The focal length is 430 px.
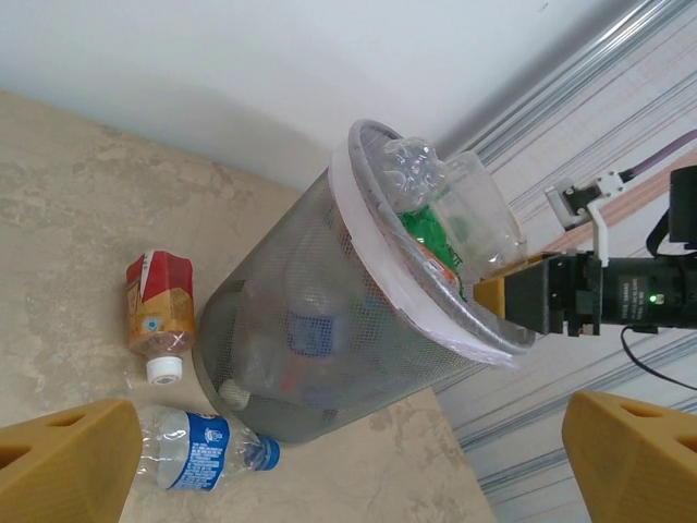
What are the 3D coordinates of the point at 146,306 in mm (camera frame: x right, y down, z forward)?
(-185, 45, 395)

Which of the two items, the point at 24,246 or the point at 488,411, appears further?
the point at 488,411

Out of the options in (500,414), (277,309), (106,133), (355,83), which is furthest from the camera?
(500,414)

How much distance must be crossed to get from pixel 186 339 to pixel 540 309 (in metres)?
0.315

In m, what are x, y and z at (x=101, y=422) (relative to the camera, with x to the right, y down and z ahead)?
(-0.048, 0.032, 0.083)

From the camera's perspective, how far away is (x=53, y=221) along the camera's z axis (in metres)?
0.428

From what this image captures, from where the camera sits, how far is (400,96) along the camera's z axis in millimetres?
761

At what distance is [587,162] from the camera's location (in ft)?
2.409

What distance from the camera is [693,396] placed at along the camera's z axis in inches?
23.91

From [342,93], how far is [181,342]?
49.1 centimetres

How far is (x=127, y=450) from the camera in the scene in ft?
0.300

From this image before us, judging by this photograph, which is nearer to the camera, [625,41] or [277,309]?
[277,309]

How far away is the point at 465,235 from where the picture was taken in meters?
0.356

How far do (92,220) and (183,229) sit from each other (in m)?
0.116

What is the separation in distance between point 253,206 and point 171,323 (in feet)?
1.131

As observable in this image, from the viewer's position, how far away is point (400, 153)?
0.327 metres

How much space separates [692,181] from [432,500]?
0.511 m

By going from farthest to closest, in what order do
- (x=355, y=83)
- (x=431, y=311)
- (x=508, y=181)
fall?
1. (x=508, y=181)
2. (x=355, y=83)
3. (x=431, y=311)

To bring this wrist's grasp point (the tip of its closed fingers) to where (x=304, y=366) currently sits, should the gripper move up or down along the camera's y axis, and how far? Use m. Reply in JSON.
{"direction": "down", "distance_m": 0.060}

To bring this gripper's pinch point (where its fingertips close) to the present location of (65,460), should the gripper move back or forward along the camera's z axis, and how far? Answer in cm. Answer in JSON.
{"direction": "back", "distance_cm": 2.0}

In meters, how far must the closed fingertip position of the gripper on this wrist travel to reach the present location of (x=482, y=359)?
0.265

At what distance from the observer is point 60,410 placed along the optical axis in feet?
1.135

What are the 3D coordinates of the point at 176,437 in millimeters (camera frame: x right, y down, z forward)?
(-137, 146, 345)

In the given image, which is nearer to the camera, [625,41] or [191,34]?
[191,34]

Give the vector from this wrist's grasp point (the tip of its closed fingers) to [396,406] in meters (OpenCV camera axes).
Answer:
(0.083, 0.200, 0.575)

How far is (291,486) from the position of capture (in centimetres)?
44.8

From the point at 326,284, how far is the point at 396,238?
0.079 m
